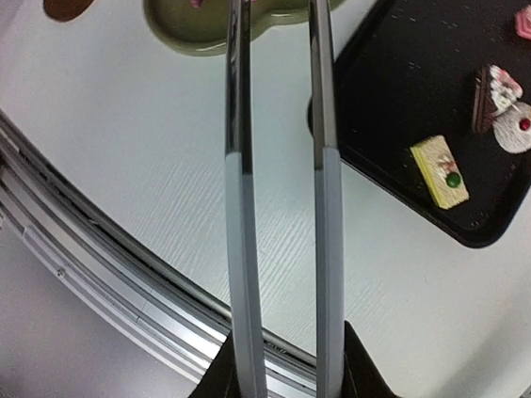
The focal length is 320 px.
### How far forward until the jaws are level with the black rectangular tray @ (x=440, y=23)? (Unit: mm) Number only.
277

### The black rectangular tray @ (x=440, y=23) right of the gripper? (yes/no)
yes

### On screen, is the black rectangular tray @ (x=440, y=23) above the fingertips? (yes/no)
yes

